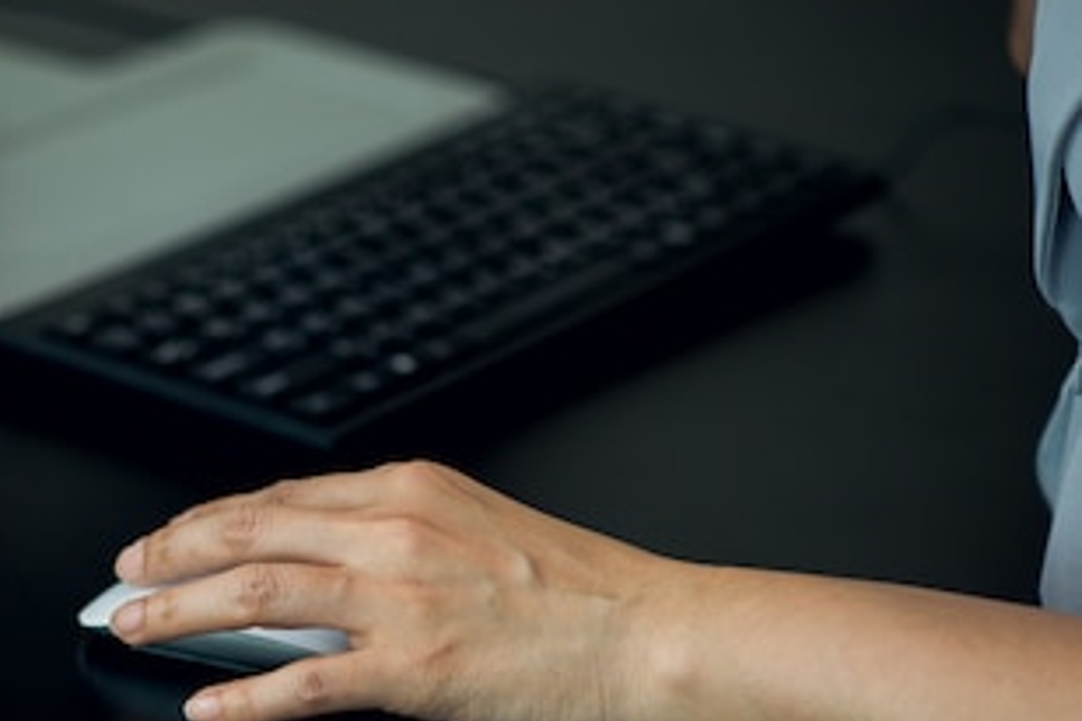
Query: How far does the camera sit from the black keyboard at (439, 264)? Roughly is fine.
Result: 1.35 m
